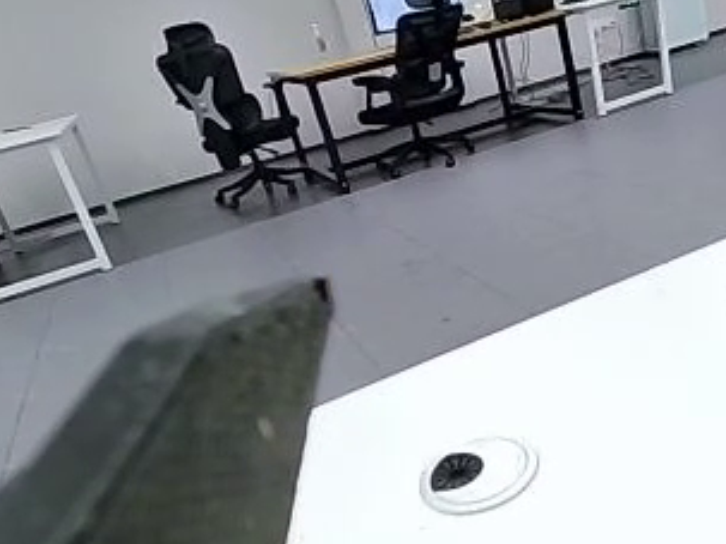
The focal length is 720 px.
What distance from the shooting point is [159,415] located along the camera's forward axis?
2.60 inches

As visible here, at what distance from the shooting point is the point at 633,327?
453 mm

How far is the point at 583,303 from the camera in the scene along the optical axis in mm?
505

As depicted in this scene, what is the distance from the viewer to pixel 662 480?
0.320 metres

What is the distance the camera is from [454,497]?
350 millimetres

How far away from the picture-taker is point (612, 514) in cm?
31.0

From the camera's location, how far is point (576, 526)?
310 millimetres

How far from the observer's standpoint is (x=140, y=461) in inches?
2.48
